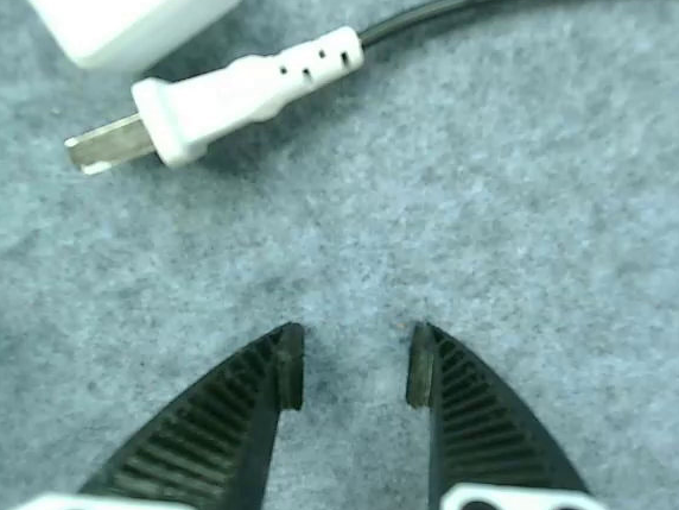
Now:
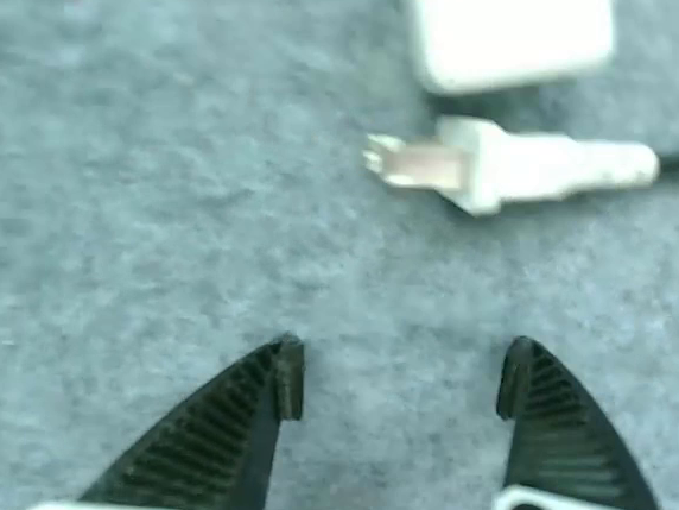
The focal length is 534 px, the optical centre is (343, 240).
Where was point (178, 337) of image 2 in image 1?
[50, 383]
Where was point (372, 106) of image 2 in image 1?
[97, 108]
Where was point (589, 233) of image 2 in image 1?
[359, 133]
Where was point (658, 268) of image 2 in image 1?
[441, 137]
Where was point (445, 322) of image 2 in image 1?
[271, 275]
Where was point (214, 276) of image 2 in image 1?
[48, 316]
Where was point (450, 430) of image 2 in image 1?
[335, 377]
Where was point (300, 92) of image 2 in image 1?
[33, 124]
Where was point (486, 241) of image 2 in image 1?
[265, 184]
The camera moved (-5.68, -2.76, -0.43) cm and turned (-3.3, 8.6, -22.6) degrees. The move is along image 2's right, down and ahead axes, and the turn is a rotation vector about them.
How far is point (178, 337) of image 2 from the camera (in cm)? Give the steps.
Same point in image 1: (50, 383)
Lens distortion: small
Corrected for the turn = (50, 383) rotated by (3.3, -8.6, 22.6) degrees = (-91, 213)
Disparity in x = -91 - 178 = -269 px
Pixels from centre = -91 - 343 = -434 px
Depth = (focal length * move right - pixels from centre * move ahead) / disparity = (534 * (-5.68) - (-434) * (-0.43)) / (-269) = (-3033.12 - 186.62) / (-269) = -3219.74 / (-269) = 12.0 cm
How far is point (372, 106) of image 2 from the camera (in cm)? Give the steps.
Same point in image 1: (97, 108)
Lens distortion: small
Corrected for the turn = (97, 108) rotated by (3.3, -8.6, 22.6) degrees = (73, -46)
Disparity in x = 73 - 372 = -299 px
Pixels from centre = 73 - 343 = -270 px
Depth = (focal length * move right - pixels from centre * move ahead) / disparity = (534 * (-5.68) - (-270) * (-0.43)) / (-299) = (-3033.12 - 116.1) / (-299) = -3149.22 / (-299) = 10.5 cm
